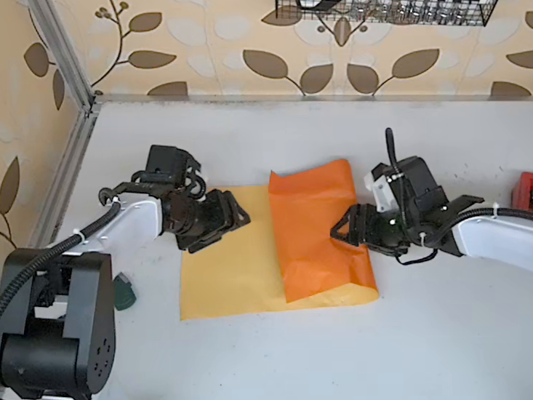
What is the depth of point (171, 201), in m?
0.703
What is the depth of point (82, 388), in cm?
46.4
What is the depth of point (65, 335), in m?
0.468
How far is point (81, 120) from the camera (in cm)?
125.4
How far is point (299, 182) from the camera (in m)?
0.988
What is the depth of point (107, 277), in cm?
50.6
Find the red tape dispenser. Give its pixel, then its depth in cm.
(532, 193), 97.9 cm
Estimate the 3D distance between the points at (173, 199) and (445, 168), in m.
0.603
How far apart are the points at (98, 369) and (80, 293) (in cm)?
7.2
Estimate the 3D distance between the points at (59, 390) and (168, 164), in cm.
35.1
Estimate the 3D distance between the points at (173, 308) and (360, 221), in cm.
35.6
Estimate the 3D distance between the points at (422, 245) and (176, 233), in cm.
35.8
